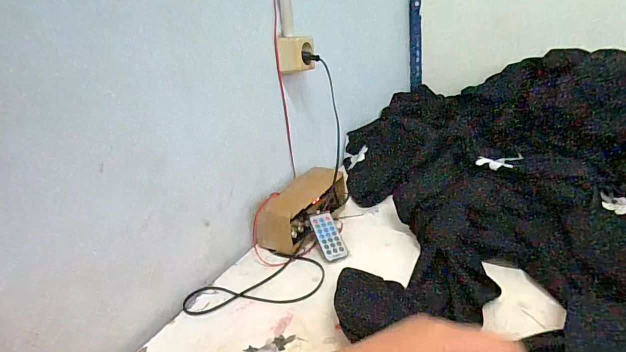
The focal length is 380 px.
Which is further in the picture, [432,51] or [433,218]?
[432,51]

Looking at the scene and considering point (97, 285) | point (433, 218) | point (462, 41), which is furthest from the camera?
point (462, 41)

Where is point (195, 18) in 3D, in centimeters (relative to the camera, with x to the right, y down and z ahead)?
(-15.8, -21.3, 50.7)

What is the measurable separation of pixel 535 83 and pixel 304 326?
0.799 metres

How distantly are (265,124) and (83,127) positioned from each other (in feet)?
1.012

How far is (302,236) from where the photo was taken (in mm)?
628

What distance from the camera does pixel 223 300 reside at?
20.99 inches

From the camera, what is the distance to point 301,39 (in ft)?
2.100

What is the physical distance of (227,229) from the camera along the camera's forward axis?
0.593m

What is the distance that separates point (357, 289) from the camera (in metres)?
0.465

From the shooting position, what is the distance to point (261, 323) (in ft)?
1.598

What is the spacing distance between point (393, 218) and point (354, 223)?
0.225 feet

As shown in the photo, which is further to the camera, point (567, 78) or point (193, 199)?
point (567, 78)

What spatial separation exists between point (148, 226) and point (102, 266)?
72 mm

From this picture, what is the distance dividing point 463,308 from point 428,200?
0.754 ft

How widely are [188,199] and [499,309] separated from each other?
435 mm

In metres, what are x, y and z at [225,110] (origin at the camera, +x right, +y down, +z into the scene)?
(-0.133, -0.100, 0.570)

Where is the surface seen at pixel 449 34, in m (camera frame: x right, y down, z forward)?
(0.427, -0.442, 1.172)

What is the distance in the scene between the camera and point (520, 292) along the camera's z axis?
1.606ft

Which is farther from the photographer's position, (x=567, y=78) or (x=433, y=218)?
(x=567, y=78)

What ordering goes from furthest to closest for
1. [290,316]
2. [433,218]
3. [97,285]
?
[433,218] > [290,316] > [97,285]

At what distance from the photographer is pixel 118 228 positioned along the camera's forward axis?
443mm

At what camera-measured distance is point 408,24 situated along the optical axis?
120.9cm
